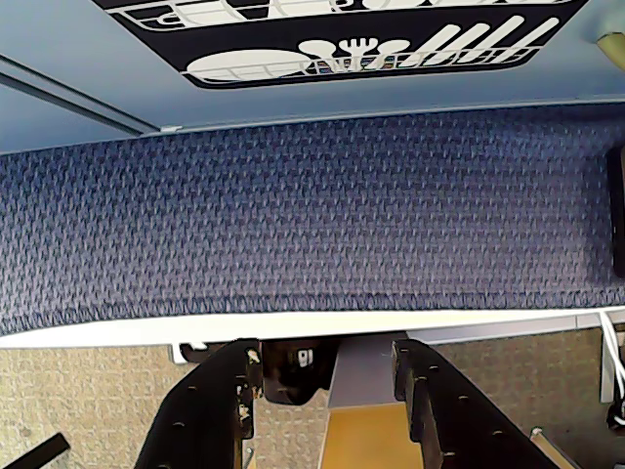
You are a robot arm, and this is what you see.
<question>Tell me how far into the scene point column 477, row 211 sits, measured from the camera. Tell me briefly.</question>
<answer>Estimated at 388 mm.</answer>
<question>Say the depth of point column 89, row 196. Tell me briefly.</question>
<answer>Estimated at 392 mm.</answer>
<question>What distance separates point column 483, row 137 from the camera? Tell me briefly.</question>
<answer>It's about 383 mm away.</answer>
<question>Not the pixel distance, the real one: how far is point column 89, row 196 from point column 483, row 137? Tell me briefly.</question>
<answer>About 246 mm.</answer>
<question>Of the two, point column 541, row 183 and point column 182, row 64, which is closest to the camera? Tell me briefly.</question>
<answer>That's point column 182, row 64.</answer>
